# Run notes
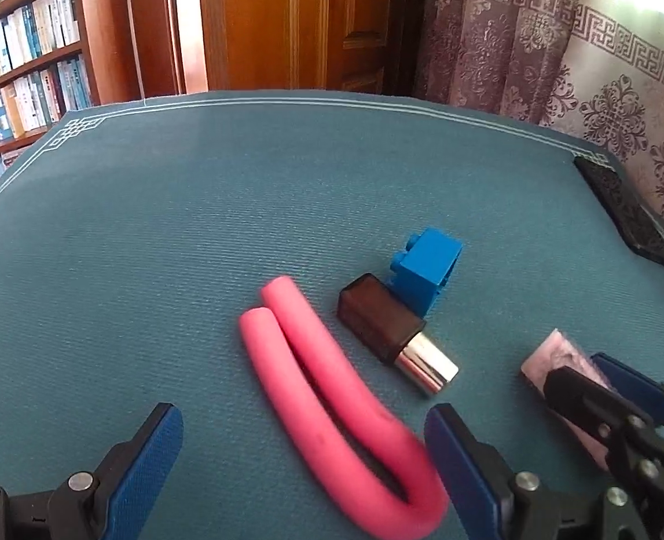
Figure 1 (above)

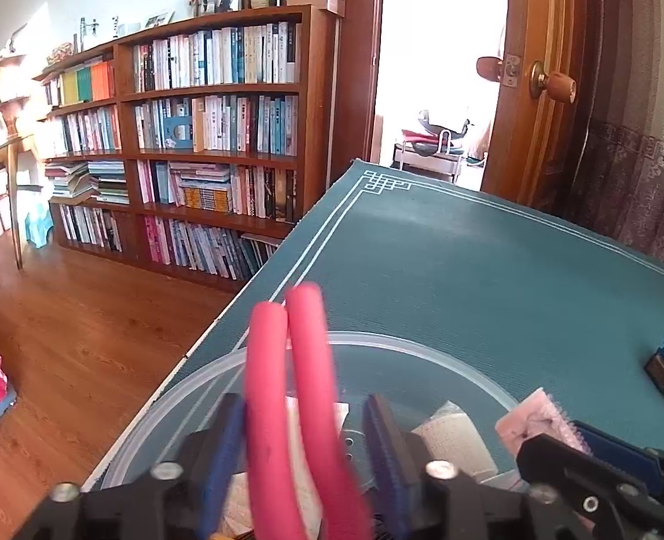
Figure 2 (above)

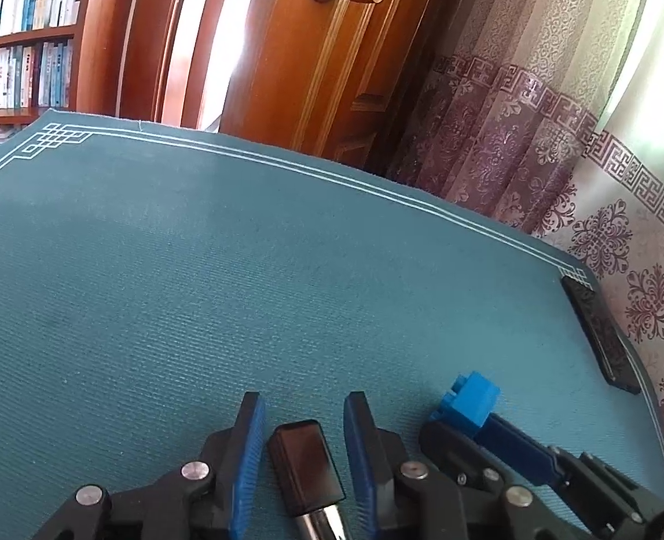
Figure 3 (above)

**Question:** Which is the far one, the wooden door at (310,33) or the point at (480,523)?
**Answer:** the wooden door at (310,33)

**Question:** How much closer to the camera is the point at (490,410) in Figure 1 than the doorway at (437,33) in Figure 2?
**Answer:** 2094 mm

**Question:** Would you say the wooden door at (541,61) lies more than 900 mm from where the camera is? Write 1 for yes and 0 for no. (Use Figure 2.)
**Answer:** 0

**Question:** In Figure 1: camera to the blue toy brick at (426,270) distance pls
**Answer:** 143 mm

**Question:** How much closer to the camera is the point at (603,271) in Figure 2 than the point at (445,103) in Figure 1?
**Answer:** 147 mm

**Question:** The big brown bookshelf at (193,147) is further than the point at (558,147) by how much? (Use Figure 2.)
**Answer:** 499 mm

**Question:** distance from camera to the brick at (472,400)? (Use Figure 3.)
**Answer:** 148 mm

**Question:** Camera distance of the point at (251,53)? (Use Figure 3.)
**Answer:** 325 mm

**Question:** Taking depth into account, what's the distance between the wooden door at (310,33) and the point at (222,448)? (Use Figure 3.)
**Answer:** 446 mm

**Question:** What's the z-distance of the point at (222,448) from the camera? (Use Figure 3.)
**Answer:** 86 mm

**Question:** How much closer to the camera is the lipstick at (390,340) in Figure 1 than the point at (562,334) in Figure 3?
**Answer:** 153 mm

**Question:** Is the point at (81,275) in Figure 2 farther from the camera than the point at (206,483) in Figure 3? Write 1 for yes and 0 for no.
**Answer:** 1

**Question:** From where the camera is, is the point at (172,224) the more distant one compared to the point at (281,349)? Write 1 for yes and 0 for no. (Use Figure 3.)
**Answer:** 1

